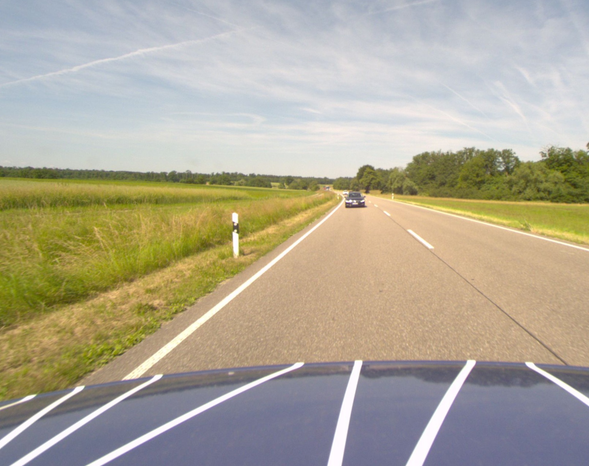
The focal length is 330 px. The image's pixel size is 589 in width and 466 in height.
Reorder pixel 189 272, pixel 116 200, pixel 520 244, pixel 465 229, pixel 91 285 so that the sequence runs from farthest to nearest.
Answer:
pixel 116 200 > pixel 465 229 > pixel 520 244 > pixel 189 272 > pixel 91 285

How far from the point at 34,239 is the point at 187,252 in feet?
9.45

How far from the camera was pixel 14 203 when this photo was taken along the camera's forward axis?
52.5ft

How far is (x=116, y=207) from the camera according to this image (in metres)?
20.2

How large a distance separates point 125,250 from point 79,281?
242 cm

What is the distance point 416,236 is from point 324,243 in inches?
130

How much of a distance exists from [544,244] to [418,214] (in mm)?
12042

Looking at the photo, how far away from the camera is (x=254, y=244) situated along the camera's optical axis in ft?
37.6

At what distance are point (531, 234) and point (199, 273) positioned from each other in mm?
10722

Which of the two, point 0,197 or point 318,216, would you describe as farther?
point 318,216

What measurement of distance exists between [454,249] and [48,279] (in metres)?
8.33

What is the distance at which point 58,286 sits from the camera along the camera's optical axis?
6077 millimetres

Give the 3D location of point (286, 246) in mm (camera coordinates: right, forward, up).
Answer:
(-125, 10789, -401)

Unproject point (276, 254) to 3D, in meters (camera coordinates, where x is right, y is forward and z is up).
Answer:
(-0.39, 9.48, -0.56)

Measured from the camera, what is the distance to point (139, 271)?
25.3 ft

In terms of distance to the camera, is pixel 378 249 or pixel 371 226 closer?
pixel 378 249

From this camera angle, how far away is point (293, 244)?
36.2ft

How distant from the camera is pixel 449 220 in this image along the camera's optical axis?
632 inches

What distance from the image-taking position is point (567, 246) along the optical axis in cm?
836

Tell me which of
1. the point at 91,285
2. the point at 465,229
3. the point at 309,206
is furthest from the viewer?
the point at 309,206

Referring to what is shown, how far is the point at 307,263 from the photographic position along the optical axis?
26.5ft

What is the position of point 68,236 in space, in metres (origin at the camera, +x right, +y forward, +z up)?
(-5.55, 9.85, -0.02)

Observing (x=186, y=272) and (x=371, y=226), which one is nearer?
(x=186, y=272)
